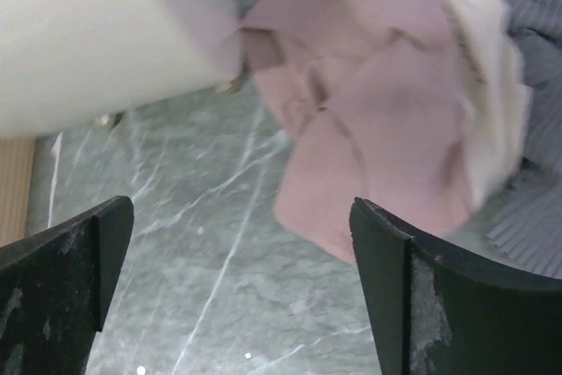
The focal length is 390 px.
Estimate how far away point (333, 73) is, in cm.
32.0
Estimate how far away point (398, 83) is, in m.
0.259
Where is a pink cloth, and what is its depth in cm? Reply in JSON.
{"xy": [353, 54], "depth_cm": 31.6}
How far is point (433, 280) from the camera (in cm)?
8.0
